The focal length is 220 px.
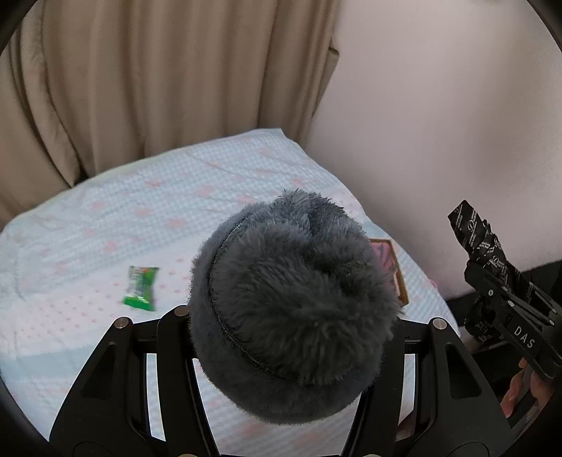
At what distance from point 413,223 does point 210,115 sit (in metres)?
0.833

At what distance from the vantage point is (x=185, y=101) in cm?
64.0

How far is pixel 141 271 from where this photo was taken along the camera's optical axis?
0.413 metres

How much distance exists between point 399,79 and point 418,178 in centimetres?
31.8

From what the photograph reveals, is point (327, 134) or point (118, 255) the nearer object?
point (118, 255)

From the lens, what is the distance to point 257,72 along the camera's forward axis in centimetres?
67.8

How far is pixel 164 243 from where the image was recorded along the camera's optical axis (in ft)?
1.615

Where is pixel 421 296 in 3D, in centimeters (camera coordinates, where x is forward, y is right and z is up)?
(45.0, 36.5, -20.0)

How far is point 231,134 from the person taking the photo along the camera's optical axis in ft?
2.841

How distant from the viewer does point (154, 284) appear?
1.396ft

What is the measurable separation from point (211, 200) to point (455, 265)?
0.784 metres

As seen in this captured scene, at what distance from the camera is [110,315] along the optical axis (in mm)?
346

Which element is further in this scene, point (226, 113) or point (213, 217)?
point (226, 113)

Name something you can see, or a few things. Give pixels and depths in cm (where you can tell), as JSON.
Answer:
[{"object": "box", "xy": [398, 274]}, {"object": "white wall", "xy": [438, 105], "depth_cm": 41.7}, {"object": "fluffy dark grey hat", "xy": [295, 299]}, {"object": "green snack packet", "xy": [140, 288], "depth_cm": 38.7}, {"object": "ribbon", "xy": [481, 239]}]

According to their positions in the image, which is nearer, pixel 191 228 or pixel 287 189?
pixel 191 228

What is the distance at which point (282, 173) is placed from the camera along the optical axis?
0.699 meters

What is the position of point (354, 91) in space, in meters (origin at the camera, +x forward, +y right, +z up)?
(0.656, 0.267, 0.463)

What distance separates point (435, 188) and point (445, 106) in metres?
0.251
